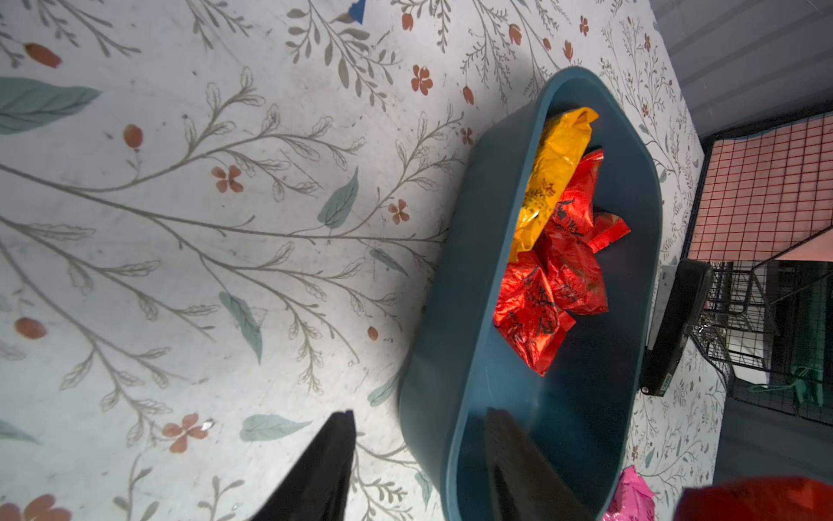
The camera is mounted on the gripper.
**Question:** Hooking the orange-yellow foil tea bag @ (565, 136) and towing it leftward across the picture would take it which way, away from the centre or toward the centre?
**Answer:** toward the centre

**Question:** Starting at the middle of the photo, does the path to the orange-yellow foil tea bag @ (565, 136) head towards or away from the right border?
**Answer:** towards

